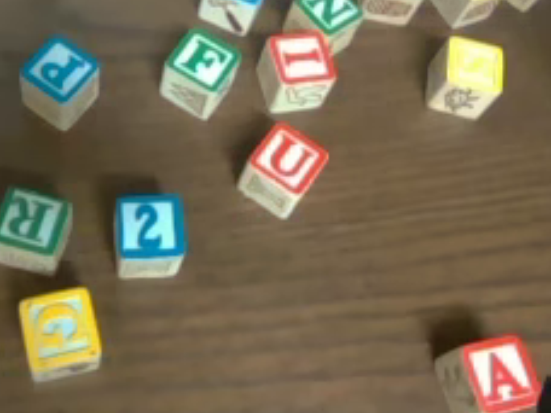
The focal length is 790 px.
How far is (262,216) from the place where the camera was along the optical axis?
0.40m

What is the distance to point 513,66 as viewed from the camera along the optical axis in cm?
47.4

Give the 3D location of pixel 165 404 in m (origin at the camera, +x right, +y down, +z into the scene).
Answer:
(-0.050, 0.087, 0.357)

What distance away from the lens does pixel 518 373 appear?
37.0 cm

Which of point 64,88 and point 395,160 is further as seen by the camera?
point 395,160

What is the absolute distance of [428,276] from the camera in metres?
0.41

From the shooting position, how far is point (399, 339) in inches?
15.55

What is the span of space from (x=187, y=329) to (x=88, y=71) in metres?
0.13

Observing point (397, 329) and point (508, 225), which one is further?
point (508, 225)

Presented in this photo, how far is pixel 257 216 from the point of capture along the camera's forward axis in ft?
1.32

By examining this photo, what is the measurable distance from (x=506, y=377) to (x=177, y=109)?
0.20m

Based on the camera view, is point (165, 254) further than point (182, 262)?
No

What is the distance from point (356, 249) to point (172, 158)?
0.338 feet

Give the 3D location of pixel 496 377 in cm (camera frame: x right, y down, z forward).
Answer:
(9.3, 7.3, 36.7)

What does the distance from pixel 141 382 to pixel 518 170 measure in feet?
0.76

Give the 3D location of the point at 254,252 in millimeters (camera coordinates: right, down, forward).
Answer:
(-12, 22, 394)

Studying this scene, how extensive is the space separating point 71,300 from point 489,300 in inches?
8.14

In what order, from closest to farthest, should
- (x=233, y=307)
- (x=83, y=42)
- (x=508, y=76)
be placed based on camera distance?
(x=233, y=307)
(x=83, y=42)
(x=508, y=76)

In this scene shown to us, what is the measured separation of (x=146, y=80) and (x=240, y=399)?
0.17m

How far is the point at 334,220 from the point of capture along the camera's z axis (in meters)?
0.41

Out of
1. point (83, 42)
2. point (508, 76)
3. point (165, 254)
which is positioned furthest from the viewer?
point (508, 76)

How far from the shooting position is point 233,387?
36.7 cm

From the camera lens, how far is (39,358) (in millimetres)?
322
